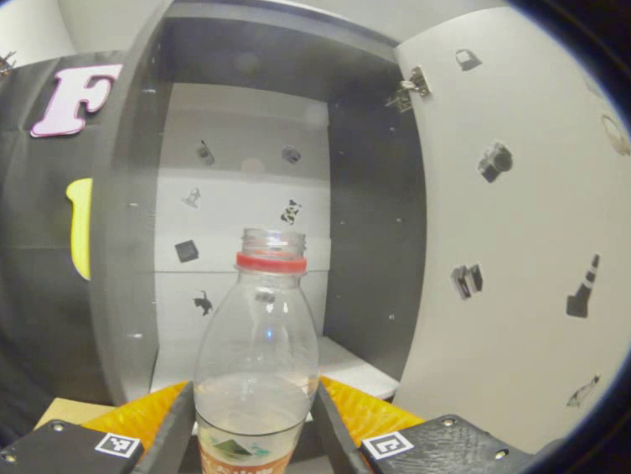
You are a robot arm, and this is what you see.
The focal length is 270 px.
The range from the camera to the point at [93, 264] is 15.8 centimeters.
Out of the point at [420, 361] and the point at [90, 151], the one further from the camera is the point at [90, 151].
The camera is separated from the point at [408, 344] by 35.2 centimeters.
